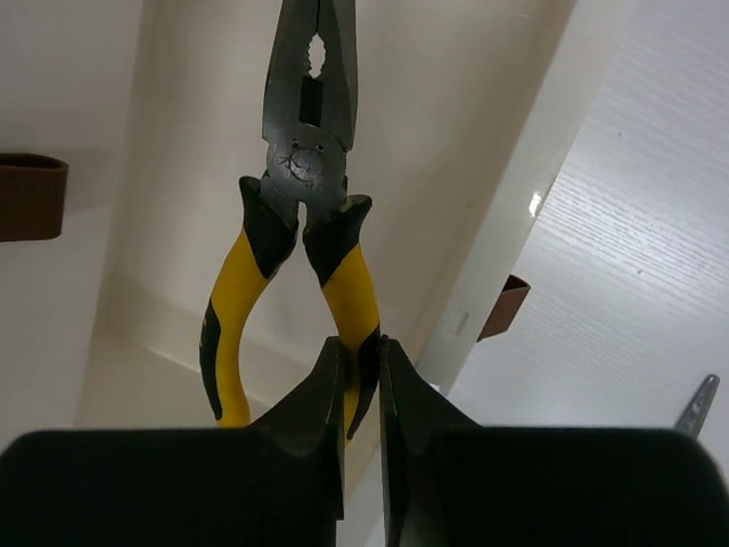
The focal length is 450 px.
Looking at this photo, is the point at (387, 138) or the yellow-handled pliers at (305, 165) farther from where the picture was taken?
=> The point at (387, 138) is the farther one.
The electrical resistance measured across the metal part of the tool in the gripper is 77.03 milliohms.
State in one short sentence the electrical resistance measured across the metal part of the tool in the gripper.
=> The measured resistance is 77.03 milliohms.
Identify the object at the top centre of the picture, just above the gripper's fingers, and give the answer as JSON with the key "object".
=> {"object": "pliers"}
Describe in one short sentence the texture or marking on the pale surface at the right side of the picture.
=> It has a faint pattern of fine, wood-grain-like lines.
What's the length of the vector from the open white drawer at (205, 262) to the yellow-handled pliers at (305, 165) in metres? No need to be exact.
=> Around 0.14 m.
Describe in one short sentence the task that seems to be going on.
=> The gripper seems to be putting a tool into an open white container or taking it out.
